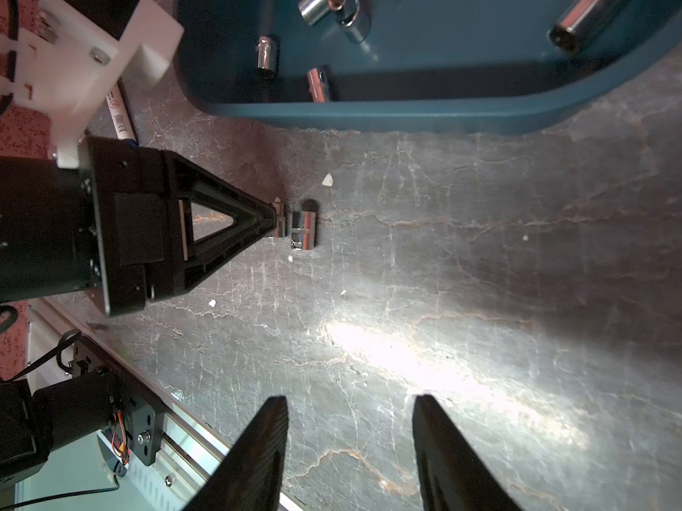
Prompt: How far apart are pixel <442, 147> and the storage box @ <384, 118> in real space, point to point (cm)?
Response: 6.6 centimetres.

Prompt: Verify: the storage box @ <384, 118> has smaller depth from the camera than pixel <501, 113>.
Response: No.

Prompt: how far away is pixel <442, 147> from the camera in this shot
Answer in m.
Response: 0.166 metres.

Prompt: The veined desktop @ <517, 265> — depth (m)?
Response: 0.151 metres.

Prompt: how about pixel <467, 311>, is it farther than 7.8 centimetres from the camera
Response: Yes.

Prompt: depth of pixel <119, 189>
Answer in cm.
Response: 11.5 centimetres.

